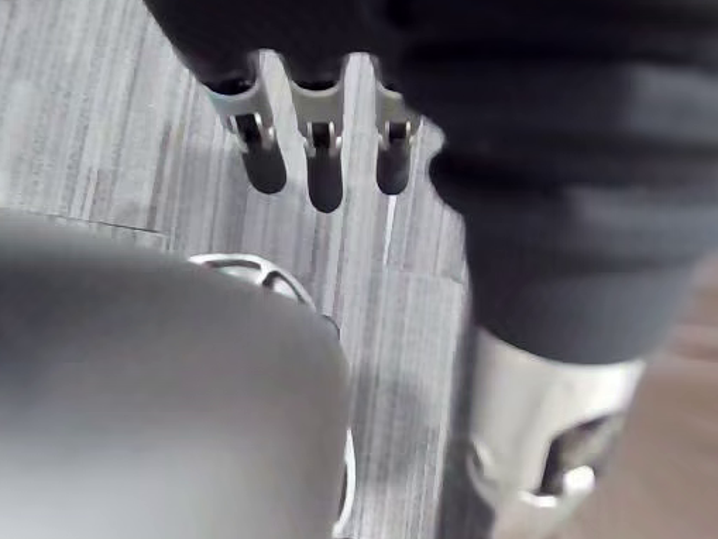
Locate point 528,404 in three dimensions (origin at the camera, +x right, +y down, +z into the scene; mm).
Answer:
(33, 26, 82)

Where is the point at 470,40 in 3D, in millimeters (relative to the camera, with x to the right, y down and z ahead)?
(15, -30, 55)

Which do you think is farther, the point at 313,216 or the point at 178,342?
the point at 313,216

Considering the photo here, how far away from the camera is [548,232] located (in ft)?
0.201

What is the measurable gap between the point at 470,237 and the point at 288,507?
0.308 feet

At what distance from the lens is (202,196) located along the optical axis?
574mm

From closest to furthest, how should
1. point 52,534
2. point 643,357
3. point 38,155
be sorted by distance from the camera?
point 643,357 → point 52,534 → point 38,155

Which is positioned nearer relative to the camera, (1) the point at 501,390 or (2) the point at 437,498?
(1) the point at 501,390

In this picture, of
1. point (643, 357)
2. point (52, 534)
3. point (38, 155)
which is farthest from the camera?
point (38, 155)

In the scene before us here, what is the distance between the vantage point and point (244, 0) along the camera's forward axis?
0.240ft

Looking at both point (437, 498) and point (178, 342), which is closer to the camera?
point (178, 342)

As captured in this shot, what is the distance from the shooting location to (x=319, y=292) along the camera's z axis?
575 mm

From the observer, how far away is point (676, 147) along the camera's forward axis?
5.1 cm

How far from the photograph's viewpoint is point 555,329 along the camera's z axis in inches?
2.73

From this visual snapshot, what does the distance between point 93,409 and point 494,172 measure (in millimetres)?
117

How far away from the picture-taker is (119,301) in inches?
4.12

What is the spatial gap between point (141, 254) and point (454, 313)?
20.07 inches

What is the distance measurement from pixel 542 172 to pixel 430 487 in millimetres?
589

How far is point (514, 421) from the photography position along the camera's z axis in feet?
0.283

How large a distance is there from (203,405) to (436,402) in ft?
1.597

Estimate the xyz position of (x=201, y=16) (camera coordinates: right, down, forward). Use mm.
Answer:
(-29, -47, 79)

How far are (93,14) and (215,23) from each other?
685mm

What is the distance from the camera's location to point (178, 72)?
59.2 cm
